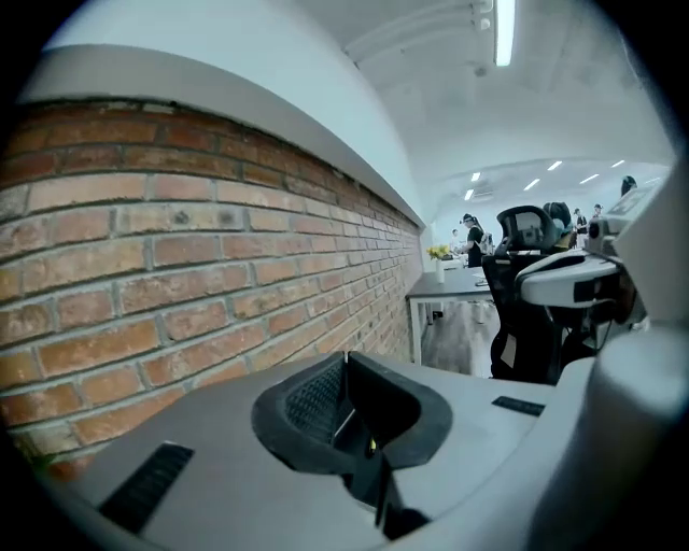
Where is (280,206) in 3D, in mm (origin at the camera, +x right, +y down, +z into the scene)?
(-167, -172, 390)

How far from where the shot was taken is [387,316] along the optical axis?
886 mm

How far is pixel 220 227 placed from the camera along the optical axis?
0.874 feet

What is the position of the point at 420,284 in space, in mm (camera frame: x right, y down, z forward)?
(740, 121, 1508)

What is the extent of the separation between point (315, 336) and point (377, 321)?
41.6 centimetres

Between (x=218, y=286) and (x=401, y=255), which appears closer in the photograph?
(x=218, y=286)

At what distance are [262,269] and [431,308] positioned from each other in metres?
2.40

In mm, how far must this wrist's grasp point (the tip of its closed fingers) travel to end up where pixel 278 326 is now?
298

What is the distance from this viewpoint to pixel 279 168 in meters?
0.39

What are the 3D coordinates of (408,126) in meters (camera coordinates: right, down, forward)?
(1.026, -2.353, 2.000)

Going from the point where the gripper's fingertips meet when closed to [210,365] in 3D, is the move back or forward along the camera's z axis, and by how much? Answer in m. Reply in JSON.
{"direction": "forward", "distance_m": 0.109}

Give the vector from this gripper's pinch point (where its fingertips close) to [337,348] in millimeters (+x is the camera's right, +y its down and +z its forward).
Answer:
(-32, 196, 396)

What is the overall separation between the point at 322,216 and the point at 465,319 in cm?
264.6

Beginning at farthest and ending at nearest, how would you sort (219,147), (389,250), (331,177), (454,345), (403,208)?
(454,345), (403,208), (389,250), (331,177), (219,147)

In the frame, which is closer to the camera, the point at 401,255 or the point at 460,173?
the point at 401,255

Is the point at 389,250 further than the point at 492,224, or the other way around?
the point at 492,224

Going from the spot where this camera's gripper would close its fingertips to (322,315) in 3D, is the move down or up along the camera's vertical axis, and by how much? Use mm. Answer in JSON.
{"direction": "down", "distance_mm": 77}

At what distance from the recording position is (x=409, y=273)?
1453mm

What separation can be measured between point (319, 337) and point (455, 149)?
117.86 inches

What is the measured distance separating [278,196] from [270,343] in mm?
363

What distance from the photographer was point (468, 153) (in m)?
1.73

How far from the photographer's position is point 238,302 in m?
0.28

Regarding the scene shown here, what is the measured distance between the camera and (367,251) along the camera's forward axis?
77.3cm

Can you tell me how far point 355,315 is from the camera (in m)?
0.62

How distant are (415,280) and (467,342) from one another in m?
1.02

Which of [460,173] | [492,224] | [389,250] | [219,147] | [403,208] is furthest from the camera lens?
[492,224]

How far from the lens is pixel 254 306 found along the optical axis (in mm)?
312
